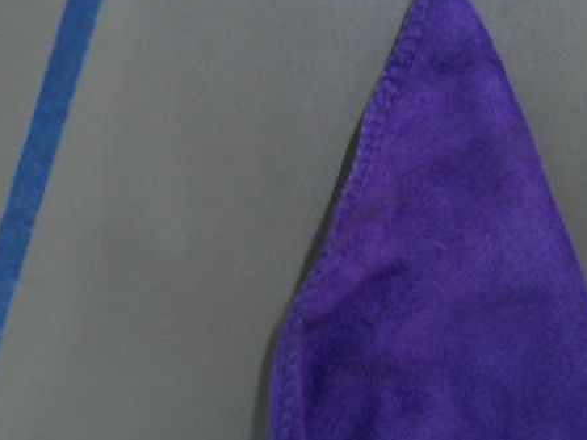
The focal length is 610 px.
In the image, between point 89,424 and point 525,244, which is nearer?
point 525,244

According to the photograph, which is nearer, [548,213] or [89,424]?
[548,213]

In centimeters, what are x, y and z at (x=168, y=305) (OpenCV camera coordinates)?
(-3.7, 2.6, 18.3)

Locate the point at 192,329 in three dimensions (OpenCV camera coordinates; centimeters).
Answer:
(-3.0, 3.3, 18.3)

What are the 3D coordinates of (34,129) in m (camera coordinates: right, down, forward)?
(-0.075, -0.026, 0.180)

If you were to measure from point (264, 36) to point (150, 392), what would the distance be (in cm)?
11.1

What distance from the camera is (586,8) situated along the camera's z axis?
173 millimetres

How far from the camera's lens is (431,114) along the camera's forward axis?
16.7cm

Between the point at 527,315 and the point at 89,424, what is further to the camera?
the point at 89,424

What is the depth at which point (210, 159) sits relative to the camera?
0.179 metres

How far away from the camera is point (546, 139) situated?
0.176 metres

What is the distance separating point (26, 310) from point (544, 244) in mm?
150

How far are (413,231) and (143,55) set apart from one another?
92 millimetres

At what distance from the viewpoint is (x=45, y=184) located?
18.1 centimetres

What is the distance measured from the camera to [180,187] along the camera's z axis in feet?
0.590

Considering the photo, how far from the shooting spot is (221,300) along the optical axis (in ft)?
0.598

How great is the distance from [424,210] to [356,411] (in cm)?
6.1

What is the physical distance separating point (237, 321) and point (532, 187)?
92 millimetres

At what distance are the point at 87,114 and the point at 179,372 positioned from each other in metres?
0.081

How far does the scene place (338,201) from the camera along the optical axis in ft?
0.585

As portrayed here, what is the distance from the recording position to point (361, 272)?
0.168m
